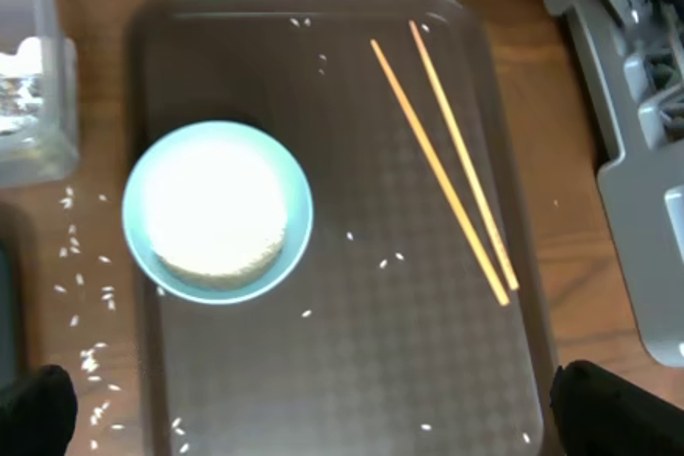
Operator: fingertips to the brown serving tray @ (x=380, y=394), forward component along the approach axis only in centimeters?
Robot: 19.9 cm
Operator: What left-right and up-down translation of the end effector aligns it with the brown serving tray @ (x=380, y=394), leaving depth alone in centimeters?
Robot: right: 4.6 cm, then down: 20.8 cm
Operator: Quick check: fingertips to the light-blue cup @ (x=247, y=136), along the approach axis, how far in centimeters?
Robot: 25.9 cm
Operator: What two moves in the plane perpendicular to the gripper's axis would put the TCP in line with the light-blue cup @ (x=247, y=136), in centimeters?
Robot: left: 4.6 cm, then down: 3.5 cm
